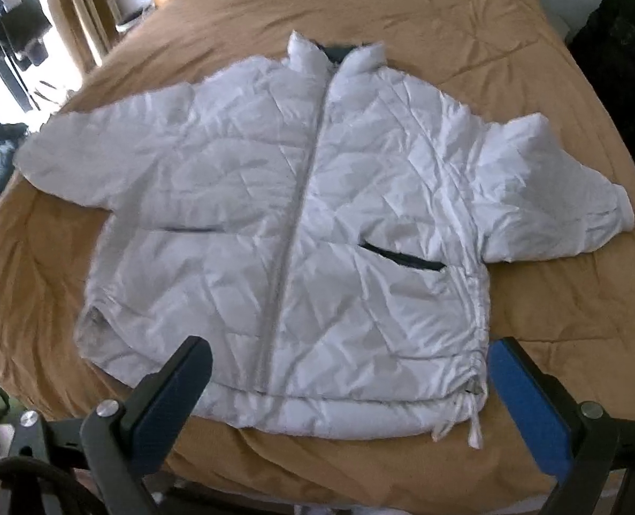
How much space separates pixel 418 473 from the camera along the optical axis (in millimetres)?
298

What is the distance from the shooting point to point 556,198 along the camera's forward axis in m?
0.440

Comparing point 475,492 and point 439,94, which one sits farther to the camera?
point 439,94

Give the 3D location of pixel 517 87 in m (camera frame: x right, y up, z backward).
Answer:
(0.492, 0.424, -0.629)

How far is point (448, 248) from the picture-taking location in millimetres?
410

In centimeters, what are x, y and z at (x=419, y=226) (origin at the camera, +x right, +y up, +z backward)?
(13.7, 4.1, -43.2)

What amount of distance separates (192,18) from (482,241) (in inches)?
40.73

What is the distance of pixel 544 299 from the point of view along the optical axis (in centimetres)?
42.0

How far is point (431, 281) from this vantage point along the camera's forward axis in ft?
1.306

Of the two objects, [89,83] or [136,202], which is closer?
[136,202]

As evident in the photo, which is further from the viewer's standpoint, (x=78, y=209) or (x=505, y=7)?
(x=505, y=7)

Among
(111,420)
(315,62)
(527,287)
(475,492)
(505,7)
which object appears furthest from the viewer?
(505,7)

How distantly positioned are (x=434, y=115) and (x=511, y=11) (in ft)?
3.227

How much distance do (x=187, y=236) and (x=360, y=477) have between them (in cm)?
37.2

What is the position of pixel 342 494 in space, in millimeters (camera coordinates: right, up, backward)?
(22, -267, -300)

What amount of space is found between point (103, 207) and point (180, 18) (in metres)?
0.772

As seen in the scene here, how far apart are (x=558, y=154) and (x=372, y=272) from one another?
40.5cm

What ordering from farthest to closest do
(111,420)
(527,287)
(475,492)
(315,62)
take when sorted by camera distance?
(315,62)
(527,287)
(475,492)
(111,420)

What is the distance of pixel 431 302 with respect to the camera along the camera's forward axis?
1.272 ft

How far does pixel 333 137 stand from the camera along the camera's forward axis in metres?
0.518

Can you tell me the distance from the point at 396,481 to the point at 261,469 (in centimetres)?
15.2

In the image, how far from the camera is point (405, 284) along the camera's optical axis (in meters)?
0.395

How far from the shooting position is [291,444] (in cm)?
32.8
